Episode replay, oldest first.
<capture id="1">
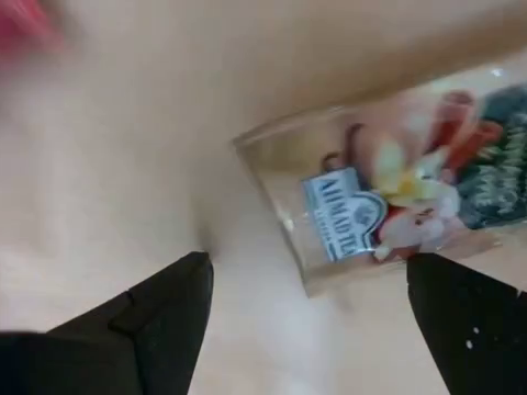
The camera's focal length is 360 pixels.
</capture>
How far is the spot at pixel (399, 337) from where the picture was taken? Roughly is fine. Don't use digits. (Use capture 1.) Thirteen centimetres
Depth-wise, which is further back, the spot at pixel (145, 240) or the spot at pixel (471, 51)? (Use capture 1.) The spot at pixel (145, 240)
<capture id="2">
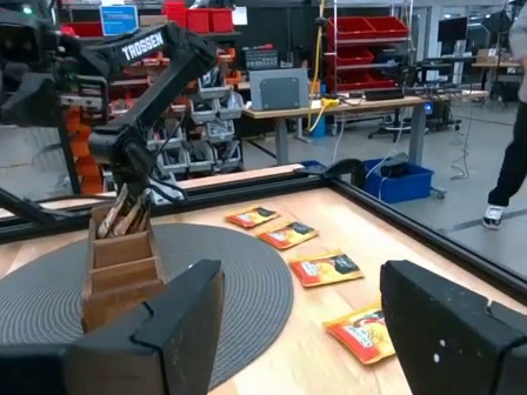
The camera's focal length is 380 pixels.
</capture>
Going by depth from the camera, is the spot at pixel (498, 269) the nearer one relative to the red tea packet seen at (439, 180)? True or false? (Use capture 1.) False
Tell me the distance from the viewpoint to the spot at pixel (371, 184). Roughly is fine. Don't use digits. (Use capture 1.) Nine centimetres
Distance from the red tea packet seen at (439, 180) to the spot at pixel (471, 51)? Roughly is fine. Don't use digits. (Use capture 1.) Three centimetres
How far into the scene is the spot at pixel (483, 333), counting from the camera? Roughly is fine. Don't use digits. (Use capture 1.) Seven centimetres
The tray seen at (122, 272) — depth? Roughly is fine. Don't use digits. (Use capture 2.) Forty-one centimetres
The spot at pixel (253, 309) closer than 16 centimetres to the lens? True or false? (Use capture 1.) True
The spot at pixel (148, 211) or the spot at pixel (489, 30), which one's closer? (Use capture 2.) The spot at pixel (148, 211)
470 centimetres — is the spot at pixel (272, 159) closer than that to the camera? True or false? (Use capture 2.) True
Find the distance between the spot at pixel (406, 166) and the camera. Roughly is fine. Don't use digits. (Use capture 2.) Two hundred seventy-one centimetres
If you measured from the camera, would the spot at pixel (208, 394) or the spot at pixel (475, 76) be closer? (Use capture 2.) The spot at pixel (208, 394)
